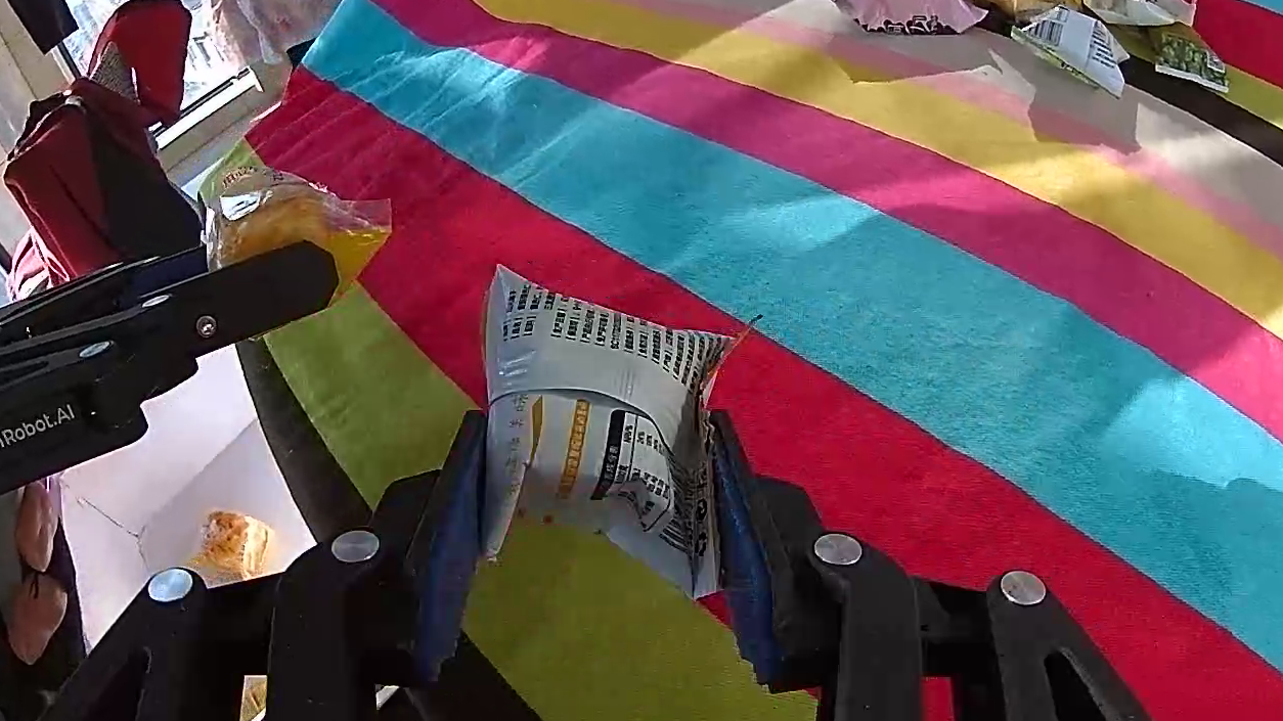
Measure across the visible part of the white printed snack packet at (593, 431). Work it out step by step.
Physical span ≈ 3.9 cm
Edge pixels: (488, 427), (704, 437)
Apparent span = sqrt((704 - 488)^2 + (437 - 427)^2) = 216 px
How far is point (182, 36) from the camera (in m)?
0.985
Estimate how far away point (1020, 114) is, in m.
0.214
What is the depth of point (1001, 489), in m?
0.120
